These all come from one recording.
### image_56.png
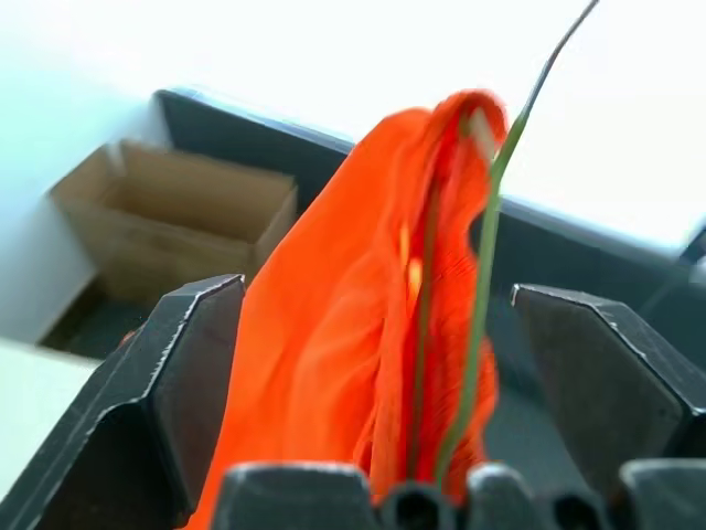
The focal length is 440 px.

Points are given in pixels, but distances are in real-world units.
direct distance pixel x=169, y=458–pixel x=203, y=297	0.03m
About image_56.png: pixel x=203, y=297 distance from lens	0.08m
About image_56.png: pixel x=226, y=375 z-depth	0.09m
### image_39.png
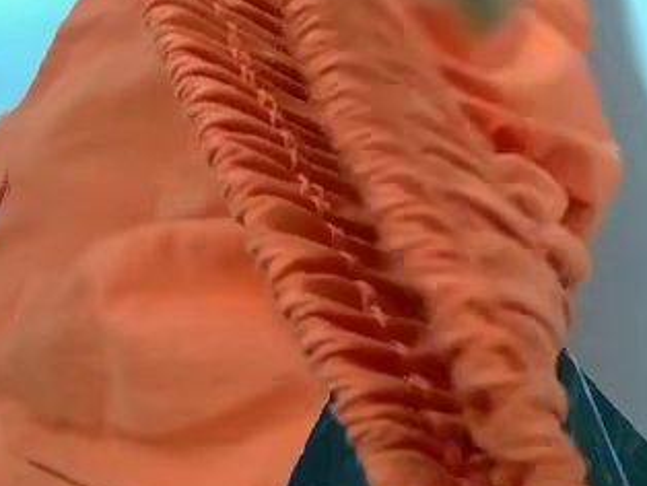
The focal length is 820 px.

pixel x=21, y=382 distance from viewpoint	0.19m
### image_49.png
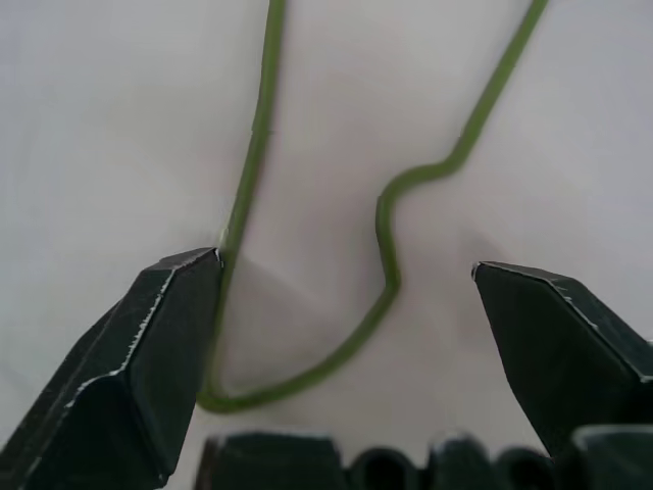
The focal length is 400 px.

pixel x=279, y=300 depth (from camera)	0.12m
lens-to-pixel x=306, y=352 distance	0.12m
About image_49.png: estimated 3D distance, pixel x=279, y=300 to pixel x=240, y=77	0.07m
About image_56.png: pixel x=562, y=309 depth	0.09m
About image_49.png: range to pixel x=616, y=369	0.06m
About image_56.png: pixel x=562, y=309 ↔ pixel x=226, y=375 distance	0.07m
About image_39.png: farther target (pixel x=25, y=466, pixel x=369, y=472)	pixel x=25, y=466
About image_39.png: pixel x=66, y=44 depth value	0.30m
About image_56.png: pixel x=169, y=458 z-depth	0.06m
